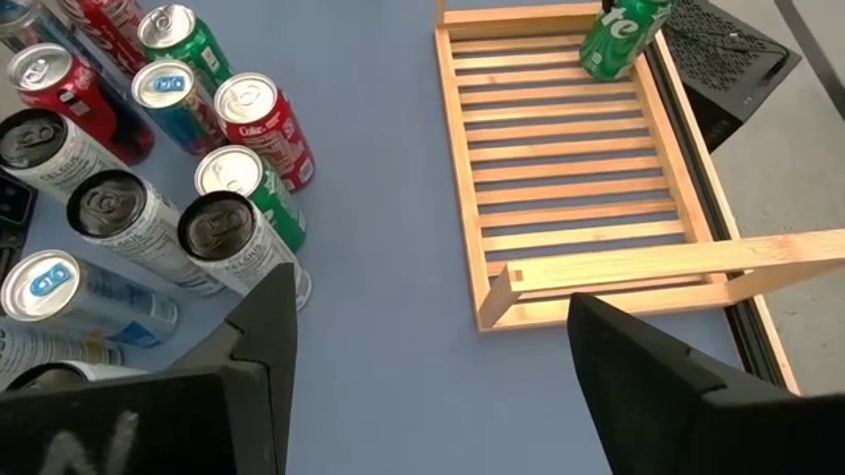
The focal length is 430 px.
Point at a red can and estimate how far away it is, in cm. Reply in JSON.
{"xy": [259, 123], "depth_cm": 36.6}
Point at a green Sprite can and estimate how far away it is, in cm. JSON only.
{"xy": [631, 20], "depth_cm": 43.5}
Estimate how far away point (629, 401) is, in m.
0.079
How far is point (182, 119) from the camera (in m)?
0.372
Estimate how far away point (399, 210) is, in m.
0.466
